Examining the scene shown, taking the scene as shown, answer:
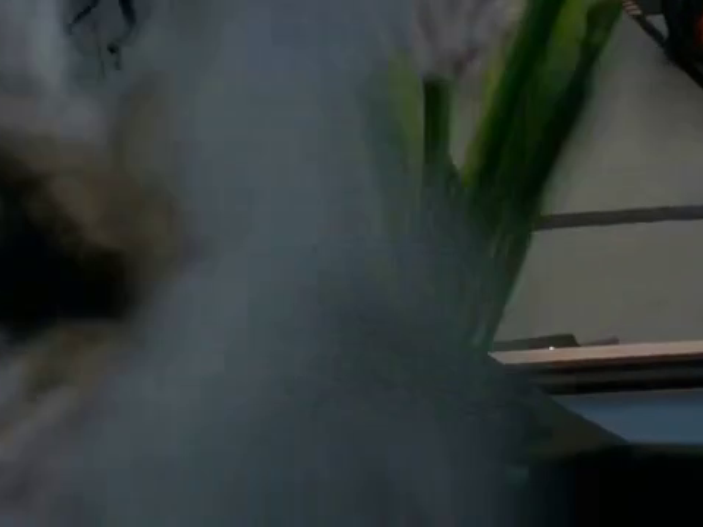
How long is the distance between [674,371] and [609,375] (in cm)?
5.0

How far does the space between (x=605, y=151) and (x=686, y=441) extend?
201.8cm

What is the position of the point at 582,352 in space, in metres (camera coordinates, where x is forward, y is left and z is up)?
(0.370, -0.184, -0.071)

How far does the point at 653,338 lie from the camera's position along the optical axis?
54.58 inches

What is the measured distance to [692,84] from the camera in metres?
2.328

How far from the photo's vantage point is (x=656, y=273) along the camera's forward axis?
155.6 cm

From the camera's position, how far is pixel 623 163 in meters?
1.972

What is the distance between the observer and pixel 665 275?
5.056 ft

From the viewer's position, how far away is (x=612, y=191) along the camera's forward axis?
185.7cm

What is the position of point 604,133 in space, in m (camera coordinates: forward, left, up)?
(2.125, -1.157, 0.593)

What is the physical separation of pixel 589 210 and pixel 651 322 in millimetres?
542

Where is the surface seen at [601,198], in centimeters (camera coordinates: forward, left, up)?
(183.8, -98.9, 25.8)

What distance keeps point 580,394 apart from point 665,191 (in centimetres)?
186.0

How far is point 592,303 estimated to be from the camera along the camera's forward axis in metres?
1.499

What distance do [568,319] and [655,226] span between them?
58.2 centimetres

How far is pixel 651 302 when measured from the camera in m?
1.475

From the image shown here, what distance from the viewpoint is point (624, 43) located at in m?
2.688
